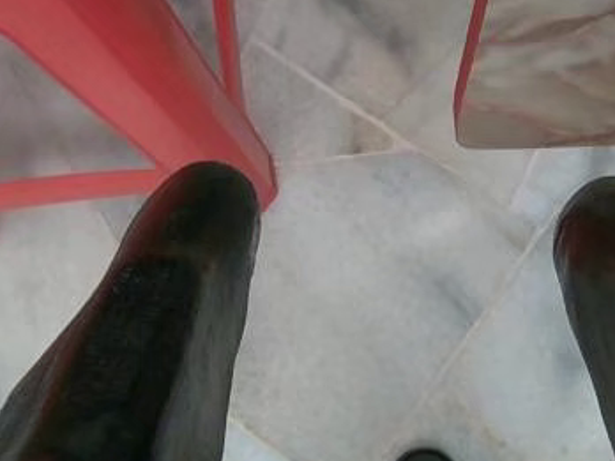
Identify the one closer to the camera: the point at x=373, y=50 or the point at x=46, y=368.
The point at x=46, y=368
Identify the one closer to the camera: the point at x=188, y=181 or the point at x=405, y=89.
The point at x=188, y=181
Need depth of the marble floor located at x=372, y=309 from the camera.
68.5cm
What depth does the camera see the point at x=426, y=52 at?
72.1cm
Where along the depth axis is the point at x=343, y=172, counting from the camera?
71.3cm
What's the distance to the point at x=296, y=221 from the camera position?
71.0cm
